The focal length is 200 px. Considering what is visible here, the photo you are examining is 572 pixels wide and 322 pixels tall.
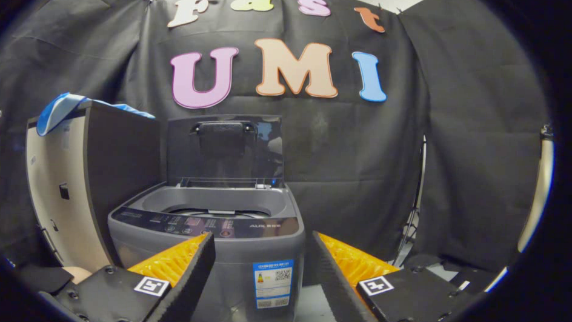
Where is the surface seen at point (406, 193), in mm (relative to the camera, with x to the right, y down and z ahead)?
(607, 187, 855)

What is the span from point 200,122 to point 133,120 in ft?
0.646

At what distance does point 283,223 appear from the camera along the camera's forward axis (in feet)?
1.011

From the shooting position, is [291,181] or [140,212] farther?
[291,181]

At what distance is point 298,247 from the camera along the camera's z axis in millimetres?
277

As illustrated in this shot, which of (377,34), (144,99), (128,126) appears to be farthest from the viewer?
(377,34)

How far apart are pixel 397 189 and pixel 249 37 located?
3.381ft

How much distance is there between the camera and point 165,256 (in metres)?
0.095

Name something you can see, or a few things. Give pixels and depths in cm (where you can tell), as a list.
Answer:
- dark cabinet [111, 174]: 27.9 cm
- blue cloth [60, 108]
- grey top-load washing machine [214, 247]

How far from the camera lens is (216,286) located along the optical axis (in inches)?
9.65

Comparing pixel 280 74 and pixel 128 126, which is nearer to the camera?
pixel 128 126

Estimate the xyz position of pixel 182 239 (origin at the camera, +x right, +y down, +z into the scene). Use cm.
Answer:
(-14.4, 12.9, 23.4)

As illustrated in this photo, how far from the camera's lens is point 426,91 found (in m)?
0.837

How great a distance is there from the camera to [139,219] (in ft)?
0.851

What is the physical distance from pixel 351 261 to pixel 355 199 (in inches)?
29.45

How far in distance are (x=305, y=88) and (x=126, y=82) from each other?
81.8cm

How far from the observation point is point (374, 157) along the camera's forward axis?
79.5 centimetres

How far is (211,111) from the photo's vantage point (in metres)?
0.705
